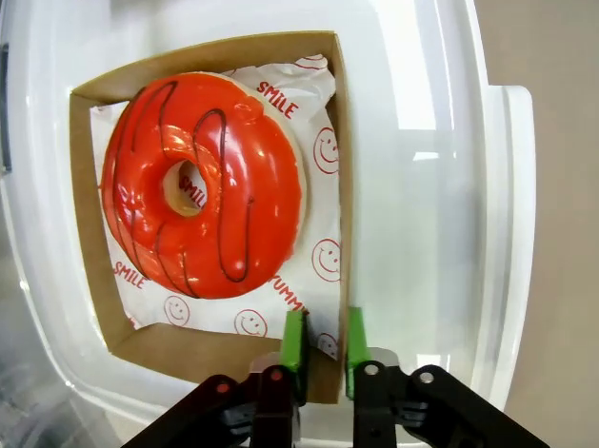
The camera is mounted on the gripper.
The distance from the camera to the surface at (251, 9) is 133 mm.
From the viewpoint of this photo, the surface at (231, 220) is 116 mm away.
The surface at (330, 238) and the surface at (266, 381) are 61 mm apart.
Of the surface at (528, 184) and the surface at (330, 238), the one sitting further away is the surface at (330, 238).
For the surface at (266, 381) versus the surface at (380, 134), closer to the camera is the surface at (266, 381).
